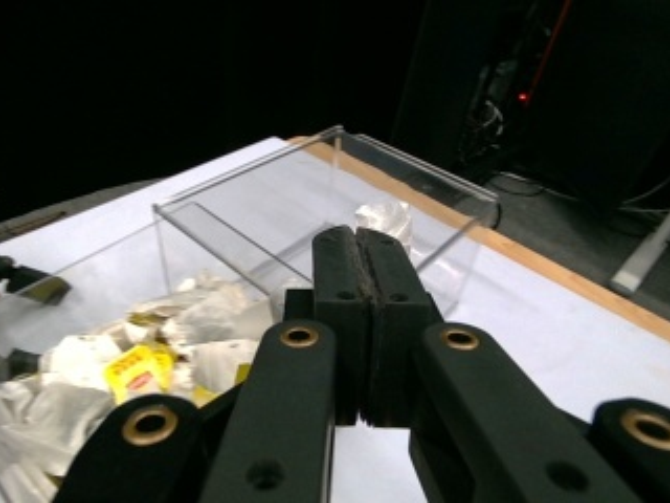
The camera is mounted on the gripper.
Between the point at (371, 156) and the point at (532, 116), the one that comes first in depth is the point at (371, 156).
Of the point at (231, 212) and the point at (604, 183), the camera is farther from the point at (604, 183).
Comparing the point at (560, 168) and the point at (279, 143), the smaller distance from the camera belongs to the point at (279, 143).
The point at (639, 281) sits 1.49 m from the camera.
